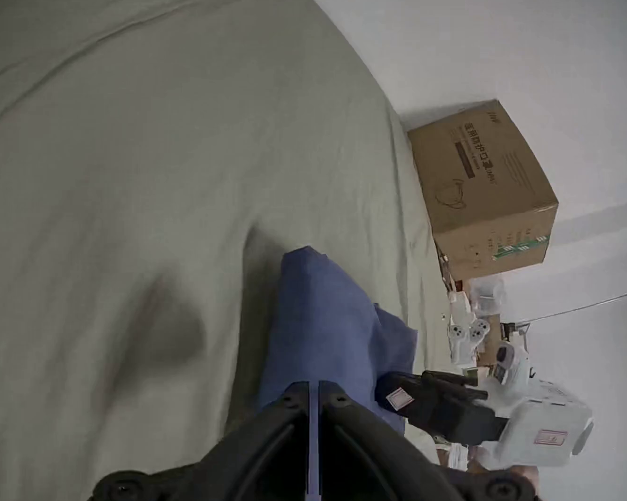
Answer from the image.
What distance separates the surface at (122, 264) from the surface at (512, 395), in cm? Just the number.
29.5
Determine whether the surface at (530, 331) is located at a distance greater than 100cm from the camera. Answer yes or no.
yes
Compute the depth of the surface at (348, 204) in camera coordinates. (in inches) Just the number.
13.1
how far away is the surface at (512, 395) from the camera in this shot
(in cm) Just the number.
16.7
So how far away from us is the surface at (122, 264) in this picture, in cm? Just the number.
10.4
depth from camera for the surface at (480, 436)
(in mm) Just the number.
157
